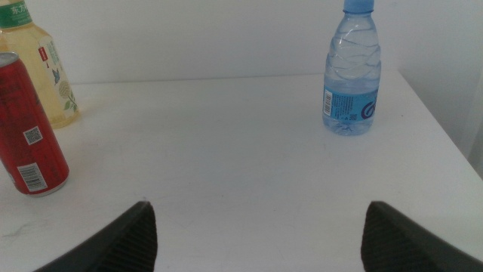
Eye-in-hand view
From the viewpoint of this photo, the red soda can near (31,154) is 35.4 centimeters away.
